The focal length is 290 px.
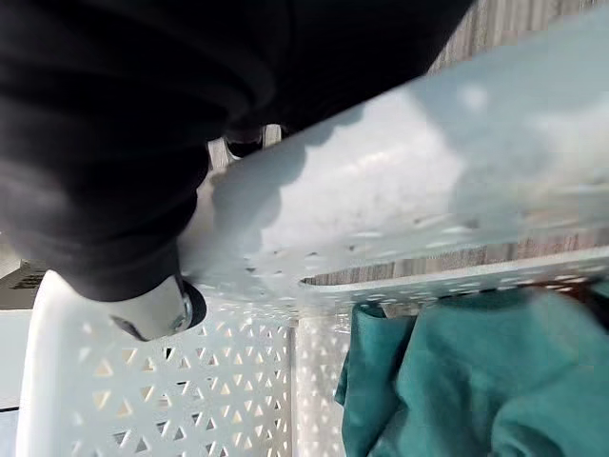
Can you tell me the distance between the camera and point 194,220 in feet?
0.265

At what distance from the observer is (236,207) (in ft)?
0.241

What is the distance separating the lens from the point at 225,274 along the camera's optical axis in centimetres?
9.3

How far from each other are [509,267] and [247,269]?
117 mm

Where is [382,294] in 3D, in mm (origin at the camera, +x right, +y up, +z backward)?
(49, -31, -162)

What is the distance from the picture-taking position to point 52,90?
3.6cm

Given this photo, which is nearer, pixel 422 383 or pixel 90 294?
pixel 90 294

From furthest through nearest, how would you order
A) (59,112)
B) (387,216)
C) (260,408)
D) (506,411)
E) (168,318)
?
(260,408), (506,411), (168,318), (387,216), (59,112)

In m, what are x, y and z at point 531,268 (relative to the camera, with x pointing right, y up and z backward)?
(0.105, -0.013, -0.127)

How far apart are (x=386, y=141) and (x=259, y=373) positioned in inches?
7.42

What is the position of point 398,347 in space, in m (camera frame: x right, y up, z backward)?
(0.058, -0.061, -0.162)

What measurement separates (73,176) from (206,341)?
0.134 metres

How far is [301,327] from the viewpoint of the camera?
0.238 metres

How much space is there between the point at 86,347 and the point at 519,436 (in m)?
0.184

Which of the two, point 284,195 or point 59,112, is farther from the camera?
point 284,195

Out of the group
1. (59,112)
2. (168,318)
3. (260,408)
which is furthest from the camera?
(260,408)

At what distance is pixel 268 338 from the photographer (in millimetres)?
214

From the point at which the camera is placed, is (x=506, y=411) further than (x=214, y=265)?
Yes

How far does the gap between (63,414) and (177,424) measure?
58mm

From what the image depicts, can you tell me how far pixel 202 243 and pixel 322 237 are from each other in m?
0.035

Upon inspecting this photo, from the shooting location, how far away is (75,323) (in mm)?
95

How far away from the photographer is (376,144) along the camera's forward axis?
0.056m

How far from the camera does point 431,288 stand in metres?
0.150
